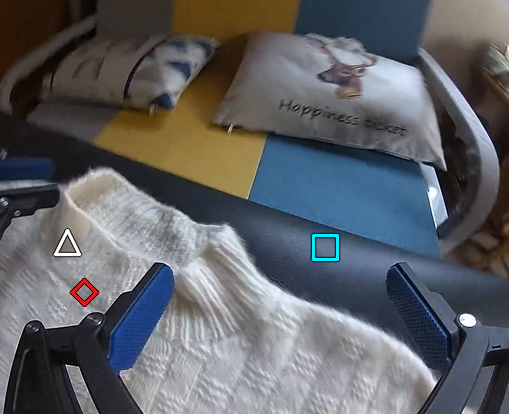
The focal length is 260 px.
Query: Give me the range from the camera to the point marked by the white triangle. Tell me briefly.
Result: Approximately 5.7 in.
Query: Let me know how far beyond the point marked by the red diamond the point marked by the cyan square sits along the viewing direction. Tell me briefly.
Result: My estimate is 2.0 in.
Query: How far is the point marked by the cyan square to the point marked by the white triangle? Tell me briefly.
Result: approx 7.4 in
